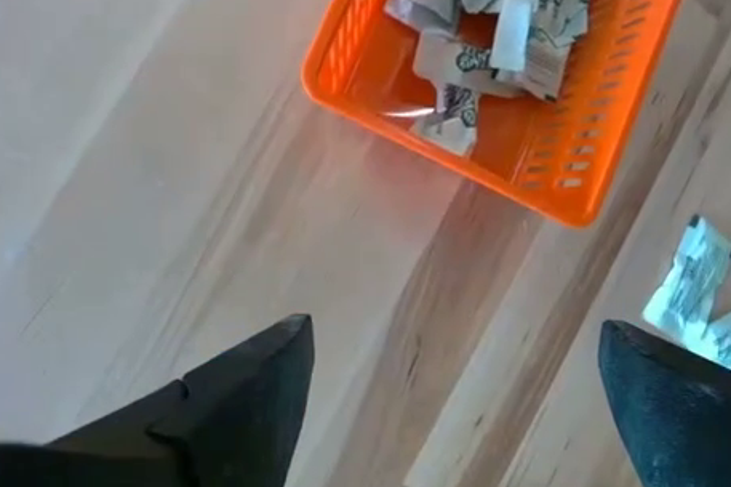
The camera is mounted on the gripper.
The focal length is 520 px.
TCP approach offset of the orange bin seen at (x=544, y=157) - 0.130 m
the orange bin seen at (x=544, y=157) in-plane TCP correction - 0.045 m to the right, 0.019 m up
